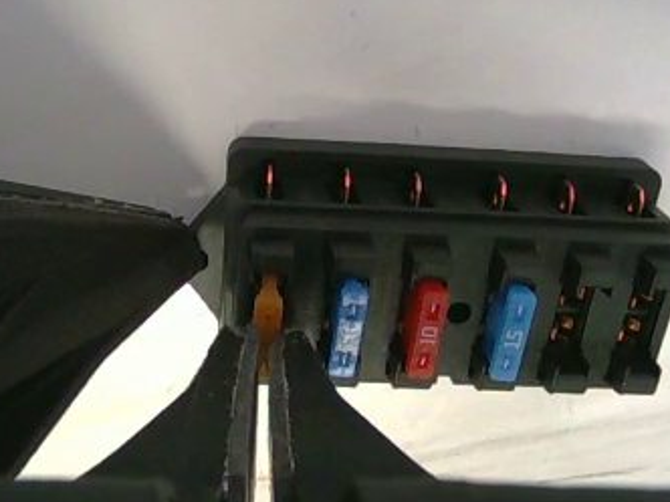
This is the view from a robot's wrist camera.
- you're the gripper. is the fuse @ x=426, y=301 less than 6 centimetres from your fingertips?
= Yes.
